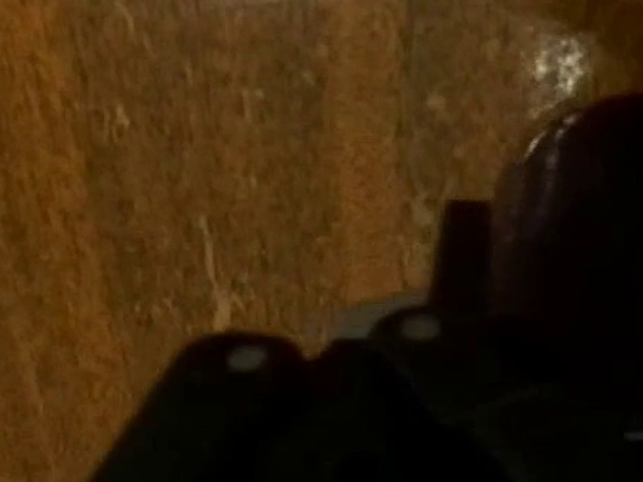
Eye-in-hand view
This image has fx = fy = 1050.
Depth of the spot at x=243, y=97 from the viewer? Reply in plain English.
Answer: The z-distance from the camera to the spot at x=243, y=97 is 23.5 cm.
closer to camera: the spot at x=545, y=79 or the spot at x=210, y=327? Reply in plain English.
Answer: The spot at x=545, y=79 and the spot at x=210, y=327 differ in depth, and the closer of them is the spot at x=545, y=79.
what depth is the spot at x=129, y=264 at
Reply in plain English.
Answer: The estimated depth of the spot at x=129, y=264 from the camera is 27.2 cm.
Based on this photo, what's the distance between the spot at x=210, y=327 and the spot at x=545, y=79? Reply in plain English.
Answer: The 3D distance between the spot at x=210, y=327 and the spot at x=545, y=79 comes to 11.3 cm.
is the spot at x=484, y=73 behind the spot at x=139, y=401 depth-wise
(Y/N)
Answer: N
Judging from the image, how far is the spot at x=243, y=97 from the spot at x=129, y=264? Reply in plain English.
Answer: As the crow flies, the spot at x=243, y=97 to the spot at x=129, y=264 is 6.1 cm.
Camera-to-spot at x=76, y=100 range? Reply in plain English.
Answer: The spot at x=76, y=100 lies at roughly 24.8 cm from the camera.
